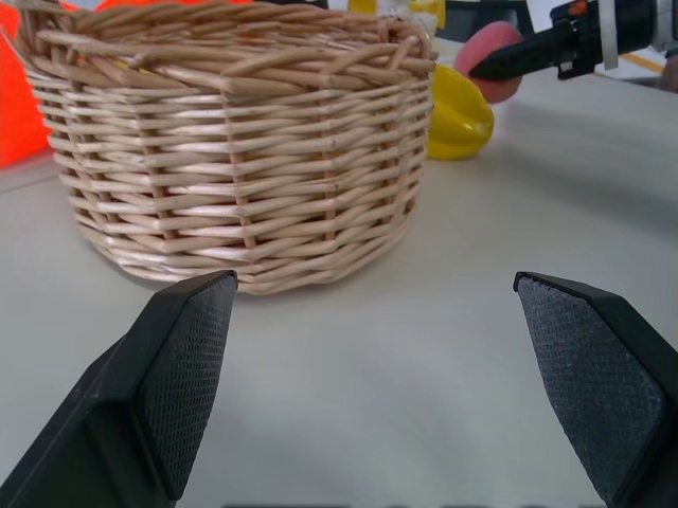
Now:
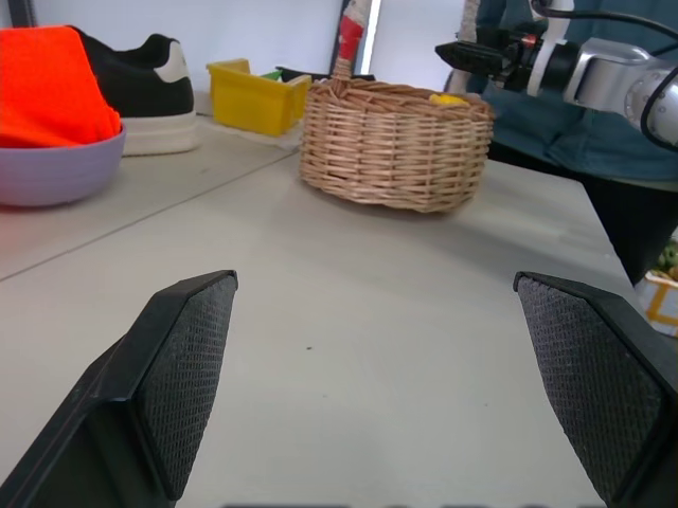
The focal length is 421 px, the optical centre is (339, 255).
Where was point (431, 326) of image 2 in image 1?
[499, 204]
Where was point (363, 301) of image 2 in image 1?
[443, 180]
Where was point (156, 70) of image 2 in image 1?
out of view
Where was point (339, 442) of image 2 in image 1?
[392, 253]
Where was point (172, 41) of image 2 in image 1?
out of view
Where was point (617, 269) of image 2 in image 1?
out of view
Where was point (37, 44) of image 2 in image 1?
out of view
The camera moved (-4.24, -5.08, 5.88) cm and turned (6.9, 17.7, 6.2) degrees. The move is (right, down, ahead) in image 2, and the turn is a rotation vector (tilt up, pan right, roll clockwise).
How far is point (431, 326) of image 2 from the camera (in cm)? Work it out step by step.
Match in image 1: (499, 204)
Lens distortion: small
With the camera's turn undone = (499, 204) rotated by (-6.9, -17.7, -6.2) degrees = (358, 248)
Disparity in y = 248 − 326 = -78 px
Pixels from centre = 248 − 255 = -7 px
Depth = (focal length × move down − pixels from centre × move ahead) / disparity = (421 × (-5.08) − (-7) × 5.88) / (-78) = (-2138.68 − (-41.16)) / (-78) = -2097.52 / (-78) = 26.9 cm
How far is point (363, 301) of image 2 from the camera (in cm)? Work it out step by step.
Match in image 1: (443, 180)
Lens distortion: small
With the camera's turn undone = (443, 180) rotated by (-6.9, -17.7, -6.2) degrees = (305, 230)
Disparity in y = 230 − 301 = -71 px
Pixels from centre = 230 − 255 = -25 px
Depth = (focal length × move down − pixels from centre × move ahead) / disparity = (421 × (-5.08) − (-25) × 5.88) / (-71) = (-2138.68 − (-147)) / (-71) = -1991.68 / (-71) = 28.1 cm
